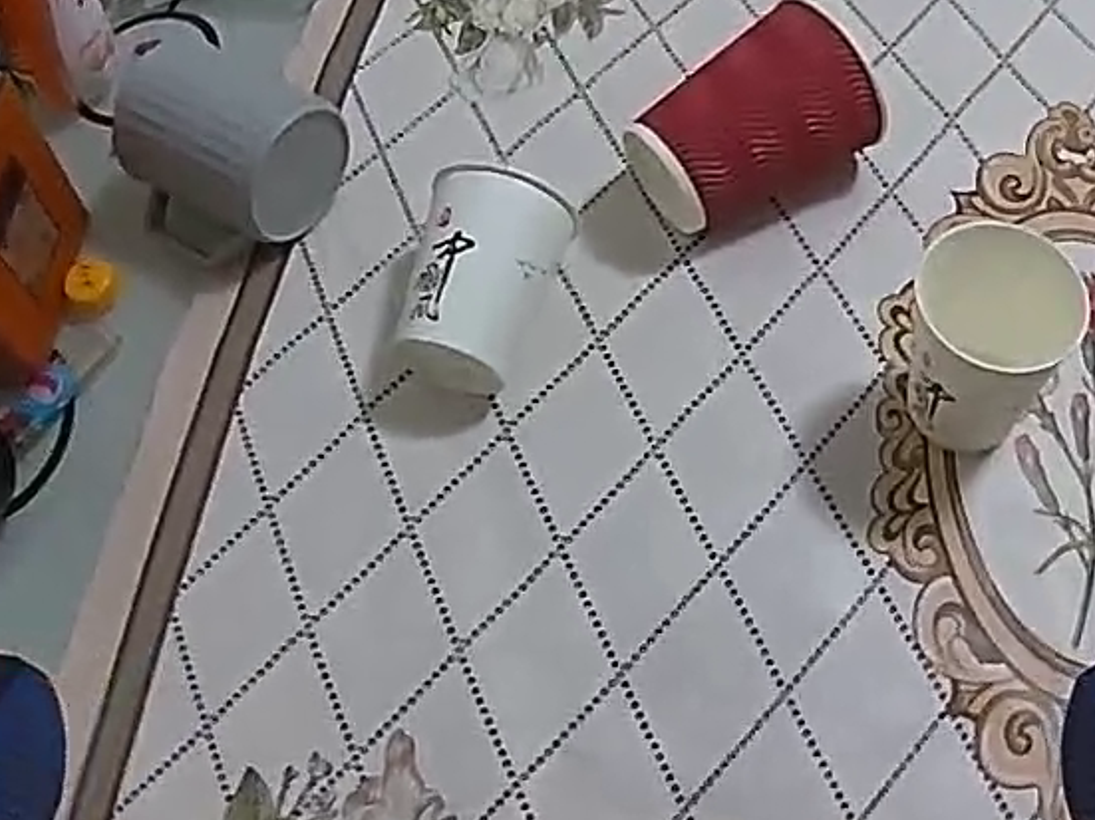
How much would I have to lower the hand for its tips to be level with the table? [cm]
34.7 cm
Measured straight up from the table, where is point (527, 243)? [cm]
5.1 cm
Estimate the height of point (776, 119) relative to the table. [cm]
5.9 cm
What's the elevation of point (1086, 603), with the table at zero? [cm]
0.0 cm
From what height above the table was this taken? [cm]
47.4 cm
